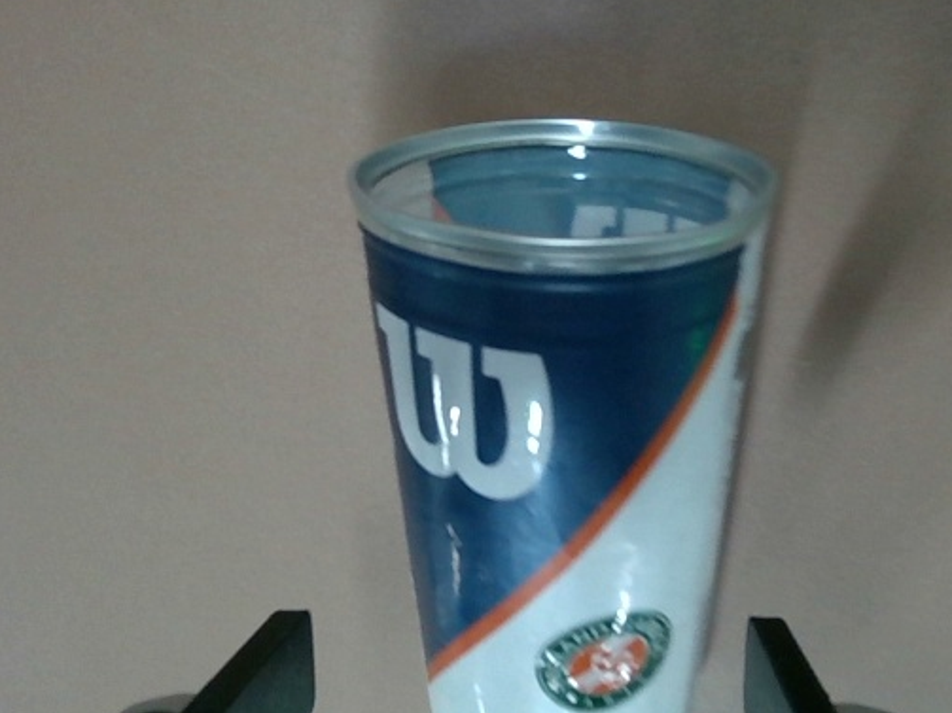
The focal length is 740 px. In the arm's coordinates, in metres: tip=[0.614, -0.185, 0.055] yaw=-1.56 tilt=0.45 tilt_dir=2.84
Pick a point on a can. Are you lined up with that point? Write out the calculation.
Can: pixel (564, 267)
Spot straight below the gripper: (531, 657)
Gap right in the picture ≈ 0.012 m
Gap up in the picture ≈ 0.097 m
Picture right, in the arm's axes = (cos(yaw), sin(yaw)) = (cos(-1.56), sin(-1.56)) = (0.011, -1.000)
Picture up, in the arm's axes = (-sin(yaw), cos(yaw)) = (1.000, 0.011)
Move = gap right × picture right + gap up × picture up = 0.012 × (0.011, -1.000) + 0.097 × (1.000, 0.011) = (0.097, -0.011) m
Goal = tip + move = (0.614, -0.185) + (0.097, -0.011) = (0.711, -0.196) m
Length of the move = √(0.097² + (-0.011)²) = 0.098 m
Lined up (within 0.02 m)? 0.098 ≥ 0.02, so no
